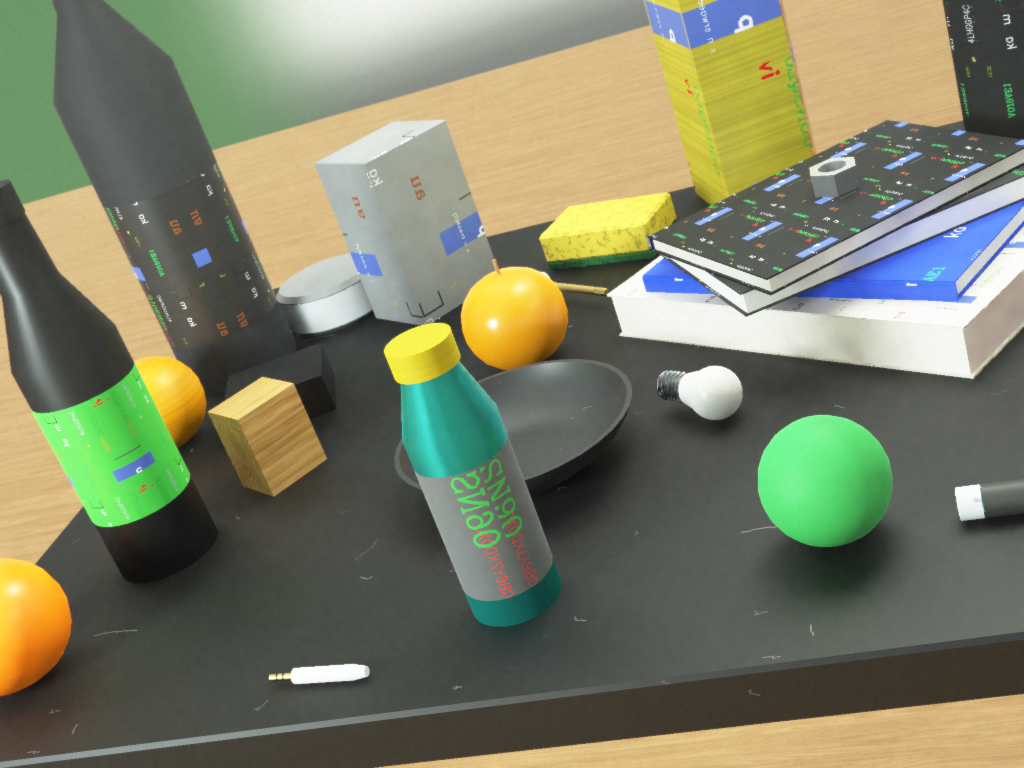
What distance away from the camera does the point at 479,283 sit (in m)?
0.807

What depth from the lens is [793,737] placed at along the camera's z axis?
1431mm

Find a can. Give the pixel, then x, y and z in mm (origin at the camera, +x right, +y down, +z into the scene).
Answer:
(324, 297), at (-144, -66, 978)

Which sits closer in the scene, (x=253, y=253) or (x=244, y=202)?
(x=253, y=253)

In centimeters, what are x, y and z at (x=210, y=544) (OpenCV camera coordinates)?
(-17.5, 9.3, 74.1)

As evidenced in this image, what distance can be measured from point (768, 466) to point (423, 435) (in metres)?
0.147

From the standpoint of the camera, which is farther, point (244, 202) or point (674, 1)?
point (244, 202)

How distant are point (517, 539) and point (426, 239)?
16.15 inches

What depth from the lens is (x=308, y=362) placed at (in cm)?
87.5

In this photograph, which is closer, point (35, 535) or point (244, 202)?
point (35, 535)

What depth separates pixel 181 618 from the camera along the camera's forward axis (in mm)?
680

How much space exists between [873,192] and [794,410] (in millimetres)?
145

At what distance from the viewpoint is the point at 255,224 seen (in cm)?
422.0

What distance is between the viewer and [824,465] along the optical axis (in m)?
0.524

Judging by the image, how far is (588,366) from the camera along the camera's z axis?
73.3cm

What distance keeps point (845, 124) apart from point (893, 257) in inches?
105.00

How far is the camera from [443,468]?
0.545 meters

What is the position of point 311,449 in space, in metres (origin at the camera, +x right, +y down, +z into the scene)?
(-0.124, 0.040, 0.788)

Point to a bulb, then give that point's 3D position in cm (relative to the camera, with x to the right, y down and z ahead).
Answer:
(703, 391), at (10.0, 0.4, 66.9)
